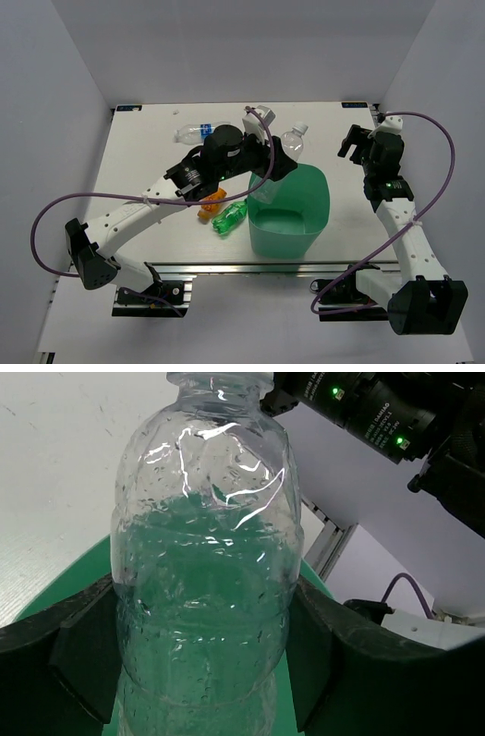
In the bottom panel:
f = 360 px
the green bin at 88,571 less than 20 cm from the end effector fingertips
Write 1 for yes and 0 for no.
1
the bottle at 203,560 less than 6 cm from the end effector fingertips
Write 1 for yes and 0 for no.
1
